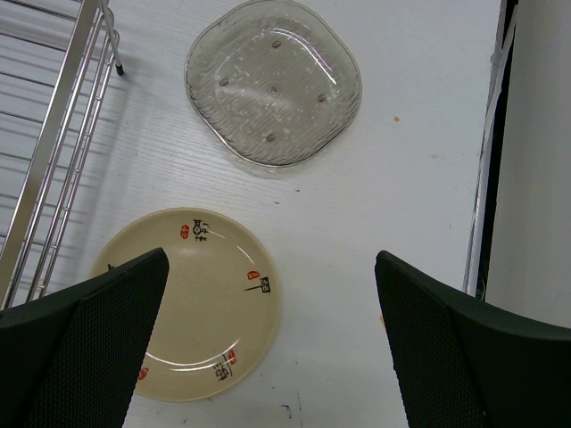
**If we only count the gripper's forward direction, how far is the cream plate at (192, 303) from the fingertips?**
1.9in

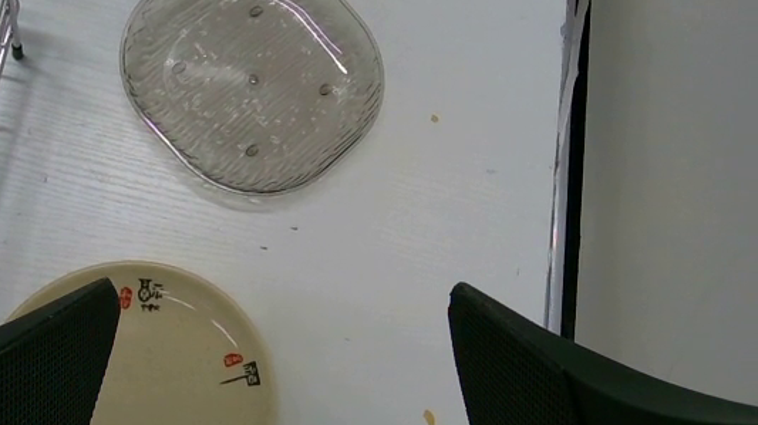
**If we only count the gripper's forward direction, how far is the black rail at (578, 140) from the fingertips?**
9.3in

